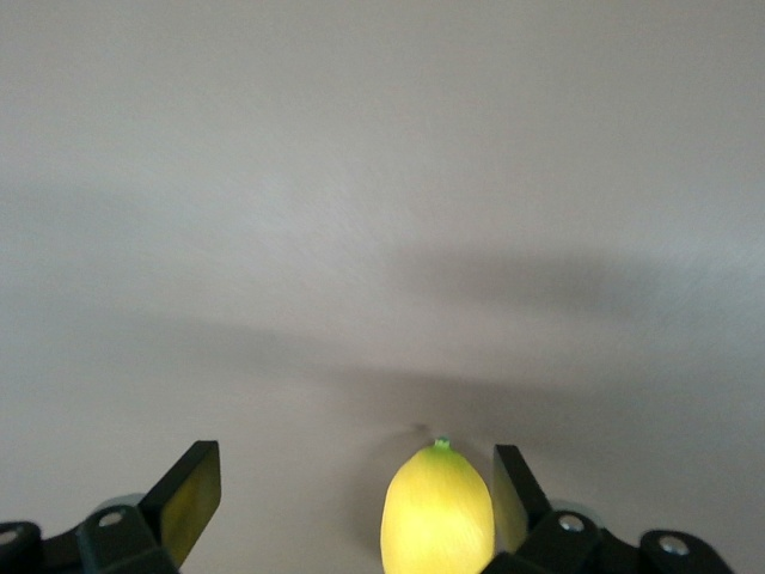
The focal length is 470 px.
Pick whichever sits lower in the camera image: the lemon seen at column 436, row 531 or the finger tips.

The lemon seen at column 436, row 531 is lower in the camera image.

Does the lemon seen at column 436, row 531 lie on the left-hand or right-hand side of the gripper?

Right for the lemon seen at column 436, row 531.

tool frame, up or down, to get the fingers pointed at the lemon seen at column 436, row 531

Go down.

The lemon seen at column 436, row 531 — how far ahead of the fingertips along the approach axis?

The lemon seen at column 436, row 531: 2.7 inches.

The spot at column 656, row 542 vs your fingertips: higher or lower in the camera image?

The spot at column 656, row 542 is lower in the camera image.

